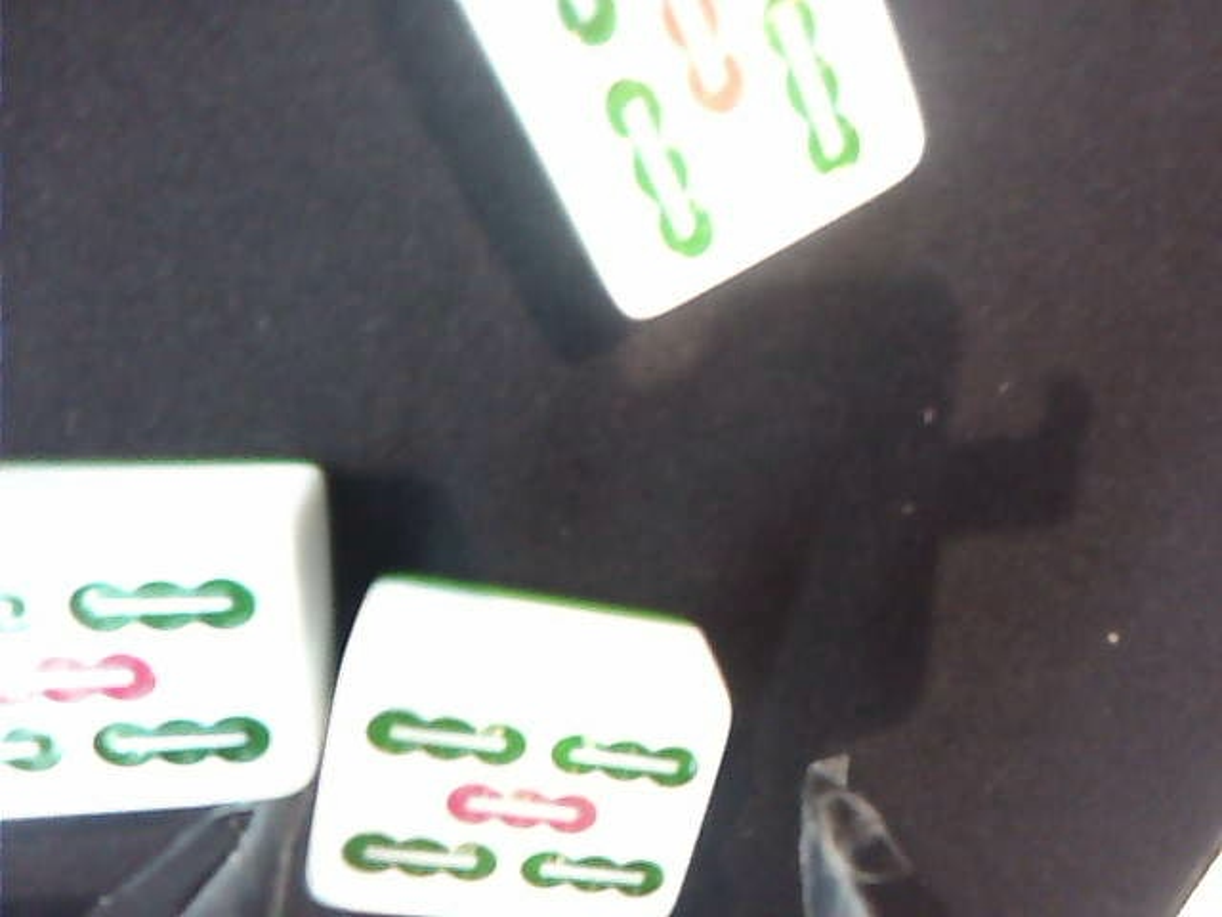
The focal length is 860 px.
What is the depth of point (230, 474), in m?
0.096
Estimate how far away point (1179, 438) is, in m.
0.127
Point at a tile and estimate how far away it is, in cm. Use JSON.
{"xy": [514, 763], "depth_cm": 10.2}
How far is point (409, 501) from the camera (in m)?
0.113
